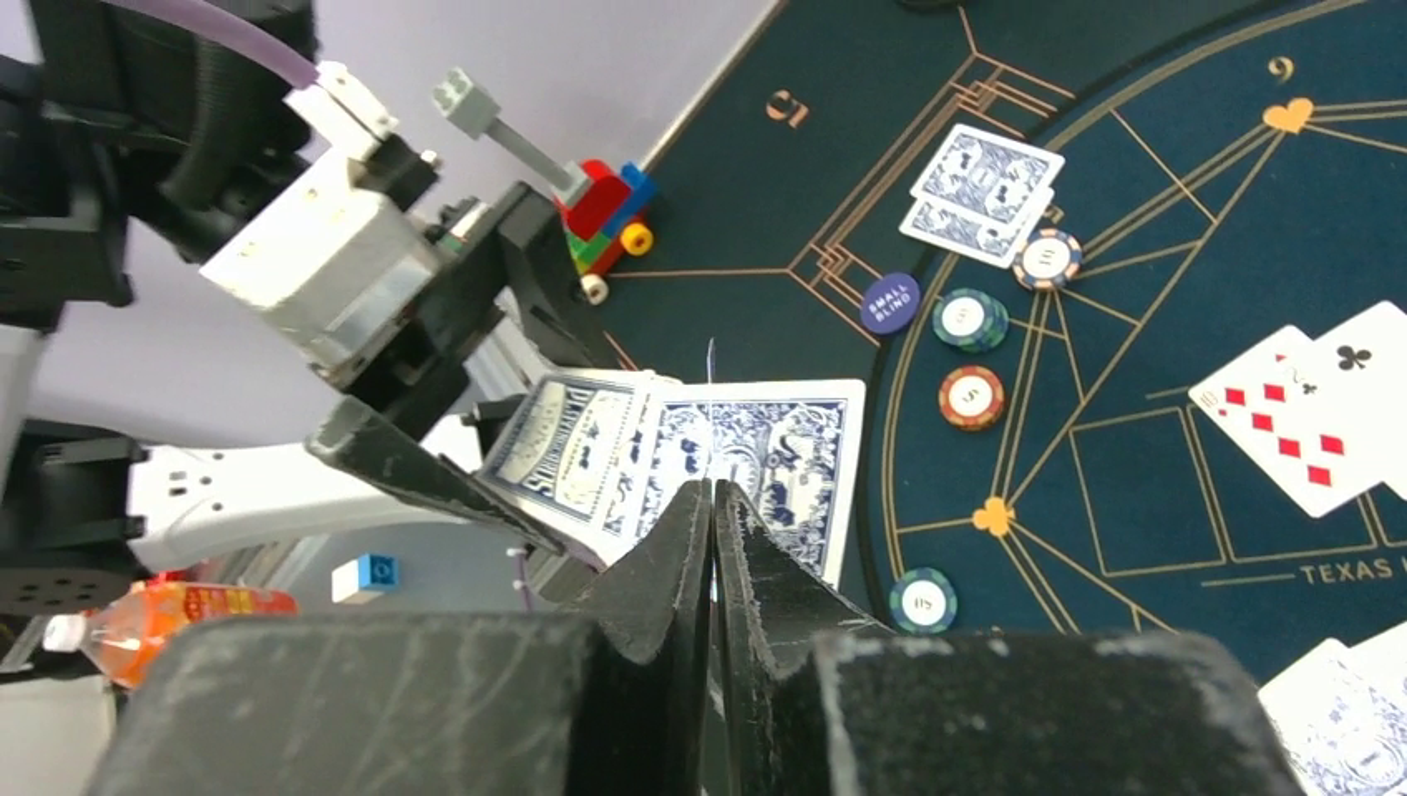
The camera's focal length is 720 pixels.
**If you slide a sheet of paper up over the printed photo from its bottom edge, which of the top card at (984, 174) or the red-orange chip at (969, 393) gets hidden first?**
the red-orange chip

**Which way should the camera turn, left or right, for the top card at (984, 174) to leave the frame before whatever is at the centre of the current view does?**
left

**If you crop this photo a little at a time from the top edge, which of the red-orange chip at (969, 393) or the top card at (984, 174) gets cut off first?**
the top card

